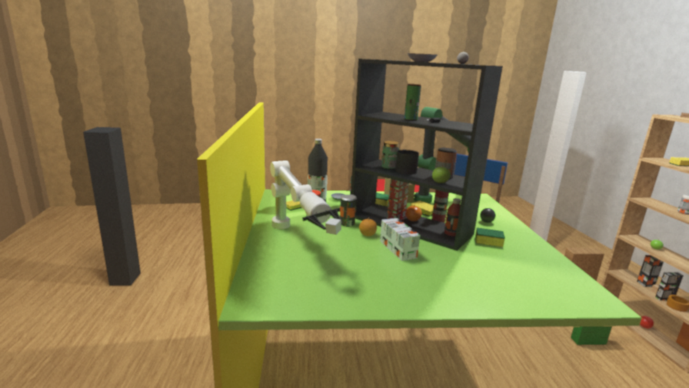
Relative to the camera, the box @ (400, 239) sits at a depth of 1.37 meters.
Relative to the camera, the spot at pixel (431, 148) sits at a depth of 1.86 meters.
Relative to the camera, the bowl @ (422, 57) sits at a depth of 1.43 meters.
Relative to the camera, the jar @ (389, 155) sits at a depth of 1.62 meters.
Relative to the camera, the bottle @ (440, 205) sits at a depth of 1.68 meters.
Relative to the camera, the spot at pixel (428, 167) sits at a depth of 1.87 meters.
